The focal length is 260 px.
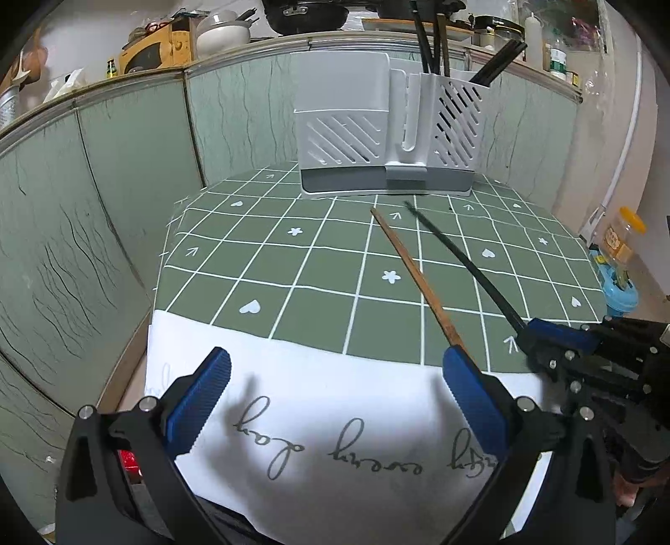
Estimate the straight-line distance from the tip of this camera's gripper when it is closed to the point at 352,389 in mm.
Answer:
30

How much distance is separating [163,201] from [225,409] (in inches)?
31.52

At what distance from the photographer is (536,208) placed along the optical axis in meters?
0.309

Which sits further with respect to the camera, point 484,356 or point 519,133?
point 519,133

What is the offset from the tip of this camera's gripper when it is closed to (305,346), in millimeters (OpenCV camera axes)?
(-19, 8, 28)

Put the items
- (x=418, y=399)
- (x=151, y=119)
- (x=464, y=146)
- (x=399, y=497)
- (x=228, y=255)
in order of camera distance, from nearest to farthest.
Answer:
(x=399, y=497) < (x=418, y=399) < (x=228, y=255) < (x=464, y=146) < (x=151, y=119)

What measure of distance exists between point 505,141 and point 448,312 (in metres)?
0.746

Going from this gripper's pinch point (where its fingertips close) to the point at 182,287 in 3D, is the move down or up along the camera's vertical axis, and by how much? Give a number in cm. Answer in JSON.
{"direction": "up", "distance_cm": 2.8}

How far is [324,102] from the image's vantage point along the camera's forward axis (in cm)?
24.3

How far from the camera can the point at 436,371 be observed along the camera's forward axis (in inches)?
5.57

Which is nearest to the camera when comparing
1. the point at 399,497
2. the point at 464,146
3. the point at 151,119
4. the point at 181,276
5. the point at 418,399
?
the point at 399,497

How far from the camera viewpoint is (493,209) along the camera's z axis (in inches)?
11.57

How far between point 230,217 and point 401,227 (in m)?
0.195

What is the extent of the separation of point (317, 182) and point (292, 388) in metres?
0.239

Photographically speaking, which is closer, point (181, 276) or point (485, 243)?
point (181, 276)

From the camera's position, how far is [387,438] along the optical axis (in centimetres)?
11.4

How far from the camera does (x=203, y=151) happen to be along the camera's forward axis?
767 millimetres

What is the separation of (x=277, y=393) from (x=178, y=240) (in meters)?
0.210

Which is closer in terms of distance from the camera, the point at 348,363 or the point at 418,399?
the point at 418,399

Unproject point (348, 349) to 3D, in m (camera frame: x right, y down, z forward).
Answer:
(0.008, 0.043, 0.156)

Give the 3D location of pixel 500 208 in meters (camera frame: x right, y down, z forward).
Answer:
(0.232, -0.100, 0.299)

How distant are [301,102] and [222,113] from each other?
64.3 centimetres

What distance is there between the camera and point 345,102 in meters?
0.244

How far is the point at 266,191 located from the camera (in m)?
0.330

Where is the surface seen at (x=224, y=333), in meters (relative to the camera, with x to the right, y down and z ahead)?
(-0.077, 0.037, 0.166)

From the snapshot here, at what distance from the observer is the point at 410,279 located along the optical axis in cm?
19.9

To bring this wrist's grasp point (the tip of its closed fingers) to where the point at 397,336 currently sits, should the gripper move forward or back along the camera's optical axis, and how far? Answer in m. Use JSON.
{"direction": "forward", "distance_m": 0.032}
